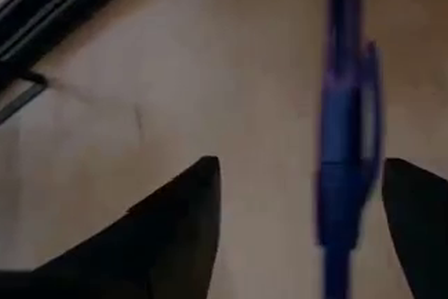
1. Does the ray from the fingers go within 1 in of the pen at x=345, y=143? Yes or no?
Yes
